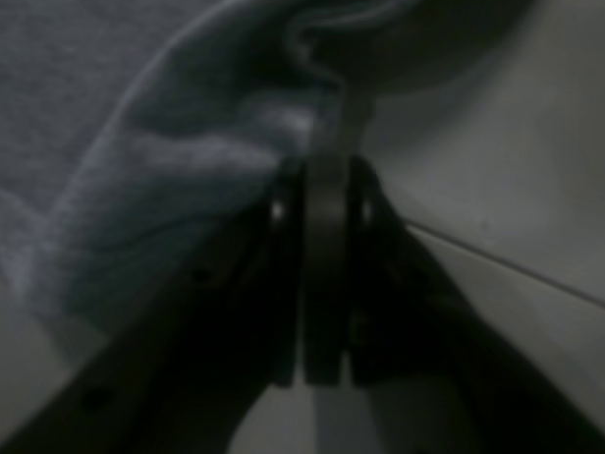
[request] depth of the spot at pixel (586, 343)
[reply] Roughly 8.9 cm.
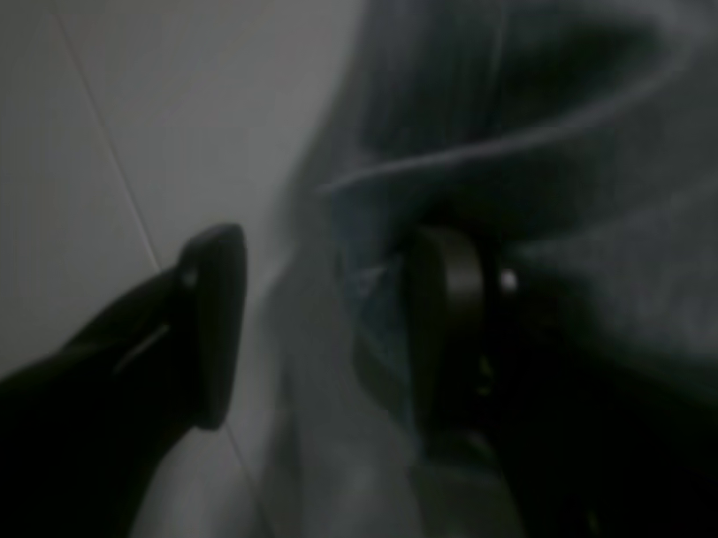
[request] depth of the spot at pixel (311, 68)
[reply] Roughly 14.8 cm.
